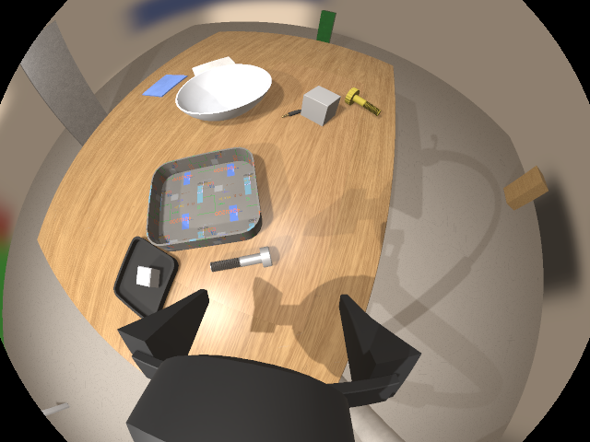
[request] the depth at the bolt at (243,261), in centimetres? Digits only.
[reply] 20.6
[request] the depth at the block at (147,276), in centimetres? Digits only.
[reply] 17.9
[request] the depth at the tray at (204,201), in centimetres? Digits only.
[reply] 24.1
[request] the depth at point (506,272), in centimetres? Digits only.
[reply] 126.4
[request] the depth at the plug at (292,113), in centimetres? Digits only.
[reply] 30.6
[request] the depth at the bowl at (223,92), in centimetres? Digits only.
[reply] 32.0
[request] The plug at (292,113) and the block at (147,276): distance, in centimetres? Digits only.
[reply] 32.6
